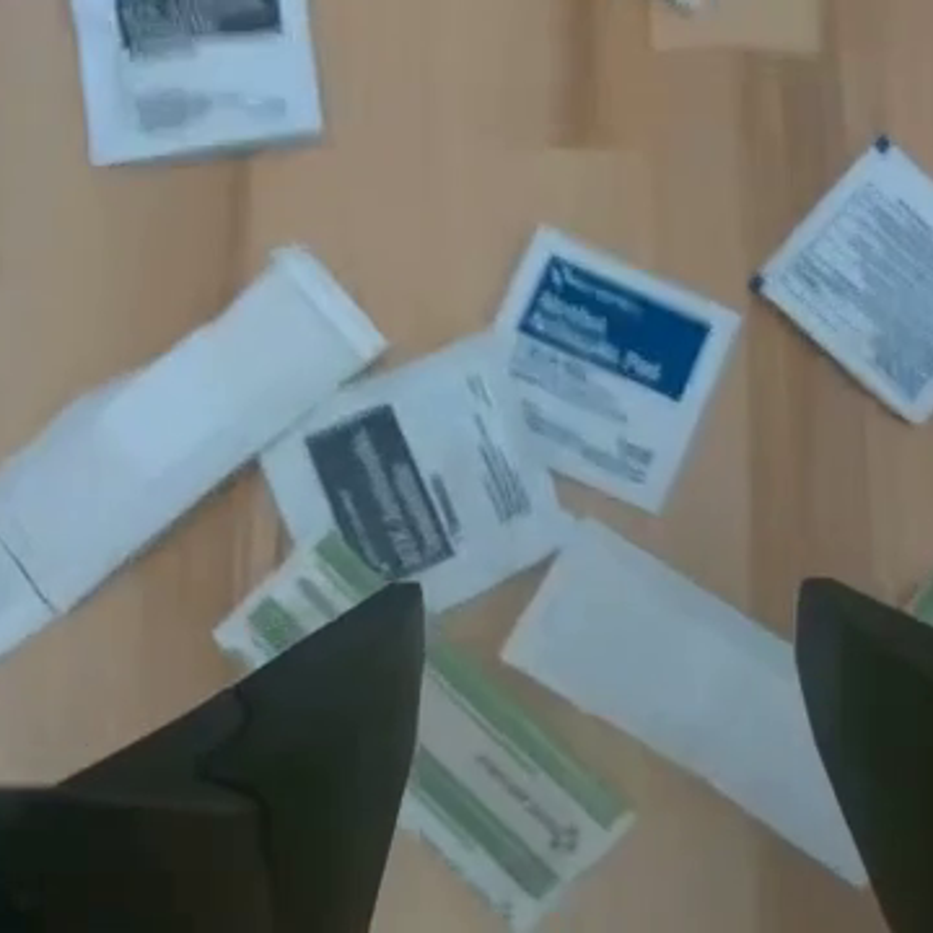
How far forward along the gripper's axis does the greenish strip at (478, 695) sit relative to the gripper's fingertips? 5.2 centimetres.
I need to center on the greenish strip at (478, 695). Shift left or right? Left.
